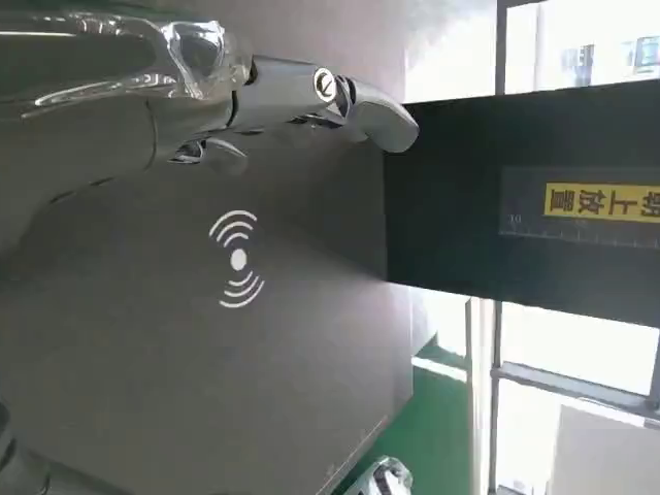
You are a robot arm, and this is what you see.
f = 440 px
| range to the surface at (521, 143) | 29.0 cm |
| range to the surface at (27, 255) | 14.2 cm |
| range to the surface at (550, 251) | 30.0 cm |
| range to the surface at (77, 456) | 16.3 cm |
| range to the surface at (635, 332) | 219.3 cm |
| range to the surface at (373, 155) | 34.8 cm |
